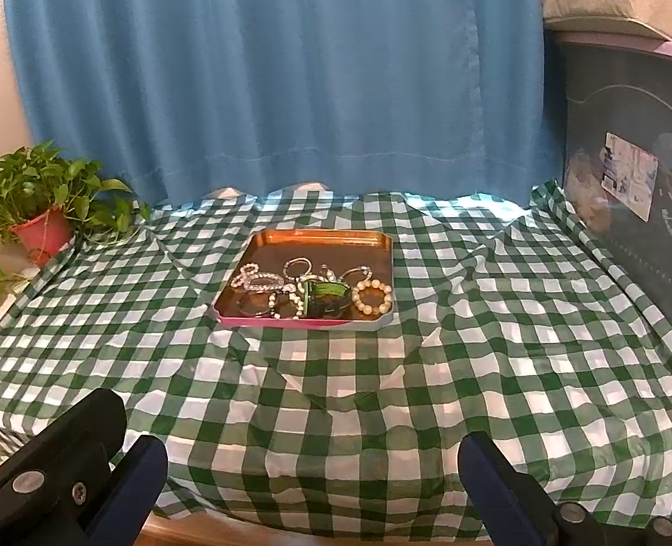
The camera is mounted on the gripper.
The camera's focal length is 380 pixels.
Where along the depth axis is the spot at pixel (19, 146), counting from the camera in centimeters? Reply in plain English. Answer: I'd estimate 70.7 cm.
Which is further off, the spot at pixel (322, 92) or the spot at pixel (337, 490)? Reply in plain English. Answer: The spot at pixel (322, 92) is deeper.
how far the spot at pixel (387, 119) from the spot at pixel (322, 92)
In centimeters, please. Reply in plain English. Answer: About 14.4 cm.
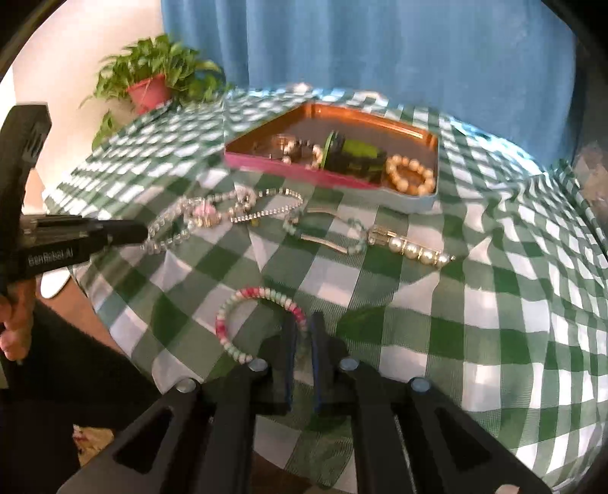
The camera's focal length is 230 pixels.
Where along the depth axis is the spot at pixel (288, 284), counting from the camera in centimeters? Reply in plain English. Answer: I'd estimate 14.8 cm.
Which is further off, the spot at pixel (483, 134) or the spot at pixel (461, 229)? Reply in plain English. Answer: The spot at pixel (483, 134) is deeper.
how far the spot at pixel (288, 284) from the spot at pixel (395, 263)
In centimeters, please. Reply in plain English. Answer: About 7.6 cm.
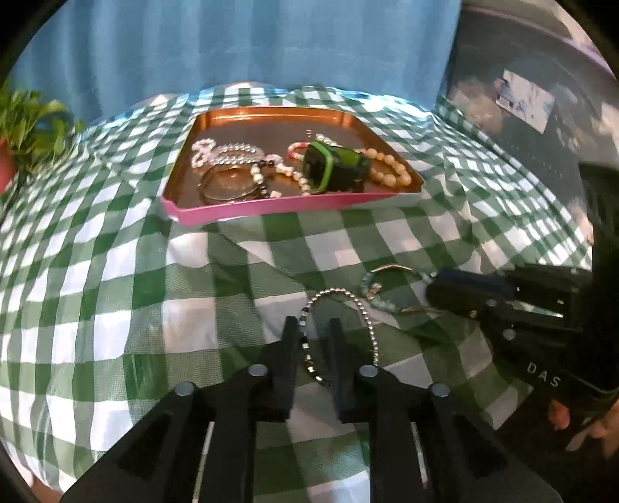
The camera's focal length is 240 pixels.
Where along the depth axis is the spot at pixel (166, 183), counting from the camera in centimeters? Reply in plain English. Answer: I'd estimate 17.3 cm.
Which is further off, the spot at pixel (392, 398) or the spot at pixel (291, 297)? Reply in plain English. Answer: The spot at pixel (291, 297) is deeper.
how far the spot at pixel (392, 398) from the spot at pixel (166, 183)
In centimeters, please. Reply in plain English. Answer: About 21.8 cm.
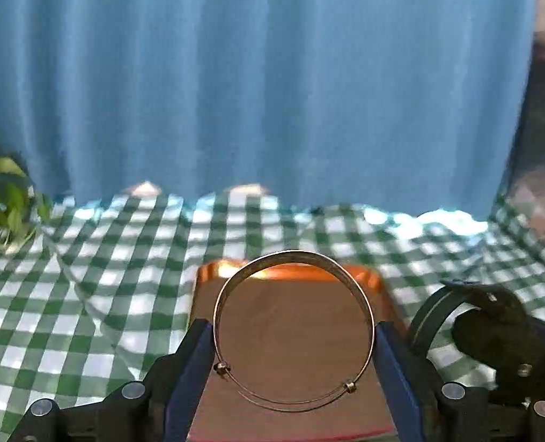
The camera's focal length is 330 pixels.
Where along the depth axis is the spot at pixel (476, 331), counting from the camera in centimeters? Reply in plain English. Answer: I'd estimate 9.8 cm.
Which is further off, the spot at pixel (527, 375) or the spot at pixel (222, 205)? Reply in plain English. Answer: The spot at pixel (222, 205) is deeper.
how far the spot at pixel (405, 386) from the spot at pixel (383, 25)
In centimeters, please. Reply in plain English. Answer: About 52.8 cm.
